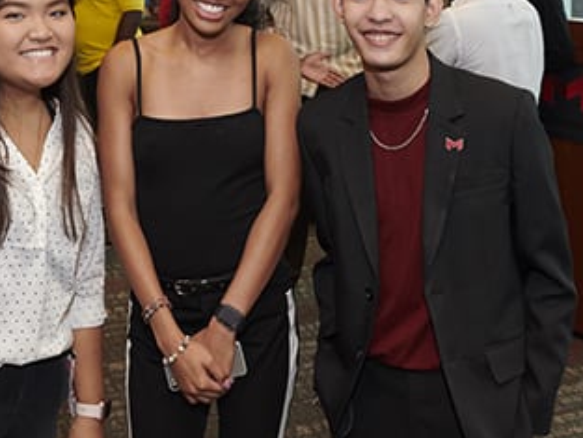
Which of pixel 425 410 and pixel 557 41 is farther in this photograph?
pixel 557 41

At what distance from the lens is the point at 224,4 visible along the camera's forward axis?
2248 millimetres

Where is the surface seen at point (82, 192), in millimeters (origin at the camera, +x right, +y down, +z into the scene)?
(-362, -45, 1992)

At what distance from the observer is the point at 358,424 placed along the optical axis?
2.08m

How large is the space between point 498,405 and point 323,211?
0.45 metres

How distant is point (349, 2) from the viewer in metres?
2.00

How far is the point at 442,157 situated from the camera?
1.94 metres

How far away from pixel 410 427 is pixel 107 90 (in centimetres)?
87

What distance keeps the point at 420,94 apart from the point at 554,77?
3098 millimetres

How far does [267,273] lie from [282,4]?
9.95ft

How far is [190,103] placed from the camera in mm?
2279

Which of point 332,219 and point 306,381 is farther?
point 306,381

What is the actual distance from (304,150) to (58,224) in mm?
486

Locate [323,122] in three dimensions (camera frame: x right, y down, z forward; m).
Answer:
(0.06, -0.17, 2.05)

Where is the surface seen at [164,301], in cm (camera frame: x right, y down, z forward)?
(-25, 16, 225)

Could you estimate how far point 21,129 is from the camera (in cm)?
191

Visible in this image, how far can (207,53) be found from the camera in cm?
231

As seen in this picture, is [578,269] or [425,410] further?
[578,269]

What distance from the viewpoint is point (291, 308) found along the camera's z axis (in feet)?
8.01

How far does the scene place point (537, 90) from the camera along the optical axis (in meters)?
4.14

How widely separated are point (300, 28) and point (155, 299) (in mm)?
2979
